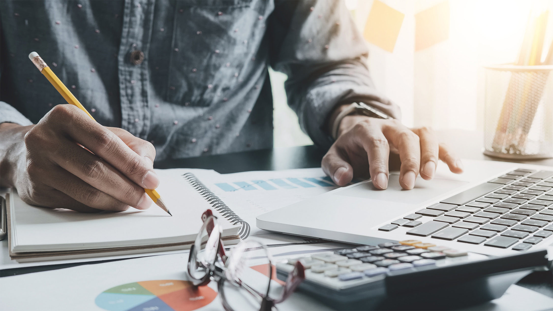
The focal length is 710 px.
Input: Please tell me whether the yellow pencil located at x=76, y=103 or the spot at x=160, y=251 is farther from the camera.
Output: I'd go with the yellow pencil located at x=76, y=103.
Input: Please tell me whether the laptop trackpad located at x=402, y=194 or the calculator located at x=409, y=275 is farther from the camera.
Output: I'd go with the laptop trackpad.
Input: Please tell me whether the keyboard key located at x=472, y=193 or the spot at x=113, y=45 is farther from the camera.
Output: I'd go with the spot at x=113, y=45.
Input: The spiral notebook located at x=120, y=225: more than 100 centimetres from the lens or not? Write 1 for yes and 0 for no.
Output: 0
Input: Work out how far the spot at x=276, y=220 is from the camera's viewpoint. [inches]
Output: Roughly 20.5 inches from the viewpoint.
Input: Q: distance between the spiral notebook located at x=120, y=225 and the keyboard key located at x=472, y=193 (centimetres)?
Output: 28.1 centimetres
